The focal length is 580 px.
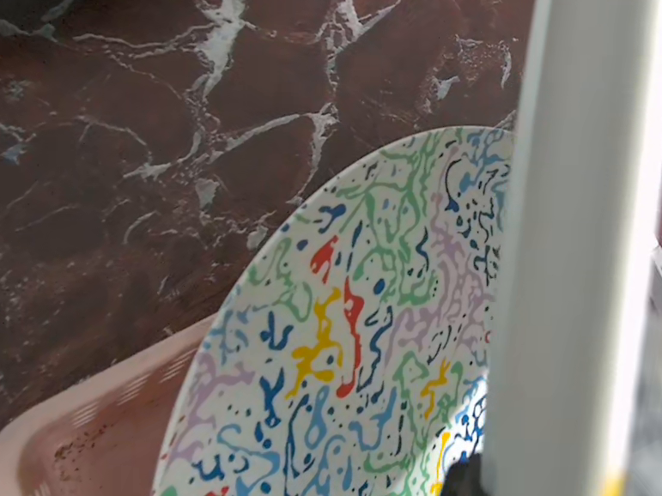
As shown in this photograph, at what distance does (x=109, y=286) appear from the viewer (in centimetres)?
29.0

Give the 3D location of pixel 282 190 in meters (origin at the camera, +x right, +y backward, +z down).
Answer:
(-0.022, -0.325, -0.030)

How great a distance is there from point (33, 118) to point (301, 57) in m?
0.130

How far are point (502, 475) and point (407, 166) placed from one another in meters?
0.172

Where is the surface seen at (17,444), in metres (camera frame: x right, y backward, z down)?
(-0.079, -0.194, 0.047)

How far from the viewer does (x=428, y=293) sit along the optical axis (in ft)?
0.833

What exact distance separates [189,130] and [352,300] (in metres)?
0.134

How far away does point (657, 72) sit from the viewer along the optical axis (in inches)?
2.03

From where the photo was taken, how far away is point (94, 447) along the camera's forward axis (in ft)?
0.903

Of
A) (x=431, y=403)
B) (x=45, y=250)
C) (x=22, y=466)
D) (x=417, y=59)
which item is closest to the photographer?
(x=22, y=466)

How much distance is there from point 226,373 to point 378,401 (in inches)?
2.65

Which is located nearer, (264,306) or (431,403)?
(264,306)

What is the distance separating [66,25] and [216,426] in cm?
19.8

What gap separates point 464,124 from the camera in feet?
1.236

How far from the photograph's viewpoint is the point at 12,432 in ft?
0.639

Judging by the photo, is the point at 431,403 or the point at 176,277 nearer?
the point at 431,403

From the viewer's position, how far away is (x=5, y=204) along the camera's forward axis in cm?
28.5

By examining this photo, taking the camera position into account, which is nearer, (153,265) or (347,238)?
(347,238)

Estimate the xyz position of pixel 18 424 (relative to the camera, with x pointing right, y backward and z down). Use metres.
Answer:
(-0.079, -0.196, 0.042)

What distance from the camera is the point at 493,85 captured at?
39.3cm

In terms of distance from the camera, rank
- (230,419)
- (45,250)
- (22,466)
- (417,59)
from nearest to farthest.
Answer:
(22,466) < (230,419) < (45,250) < (417,59)

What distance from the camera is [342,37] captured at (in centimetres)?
35.8

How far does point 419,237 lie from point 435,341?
46 mm
